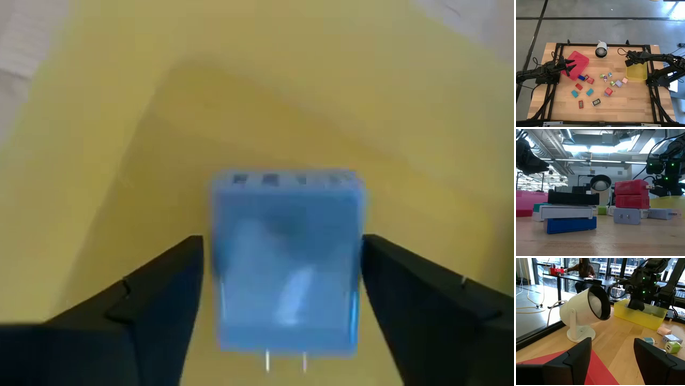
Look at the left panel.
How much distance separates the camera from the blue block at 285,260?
Approx. 9.4 cm
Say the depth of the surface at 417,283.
Approx. 7.5 cm
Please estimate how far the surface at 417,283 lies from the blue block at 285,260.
Approx. 3.3 cm
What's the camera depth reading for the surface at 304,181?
Approx. 9.5 cm
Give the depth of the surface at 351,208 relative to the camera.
Approx. 9.1 cm
